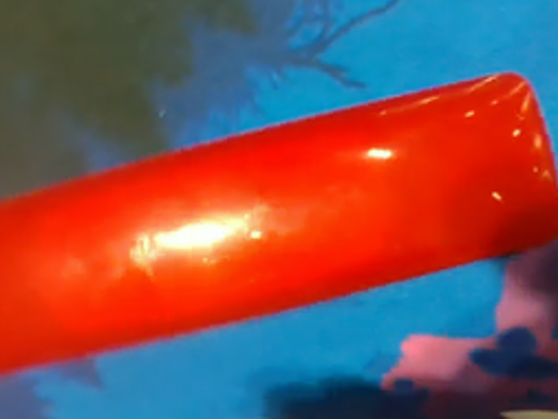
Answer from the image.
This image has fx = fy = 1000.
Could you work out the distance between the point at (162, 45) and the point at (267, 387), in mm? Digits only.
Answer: 107
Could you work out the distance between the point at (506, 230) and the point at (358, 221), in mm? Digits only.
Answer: 40
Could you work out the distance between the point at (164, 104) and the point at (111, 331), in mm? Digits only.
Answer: 73
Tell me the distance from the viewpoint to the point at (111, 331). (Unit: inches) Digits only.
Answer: 10.3
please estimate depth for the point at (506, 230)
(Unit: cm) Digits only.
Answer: 26.5
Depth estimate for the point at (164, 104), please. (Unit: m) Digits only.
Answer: 0.297
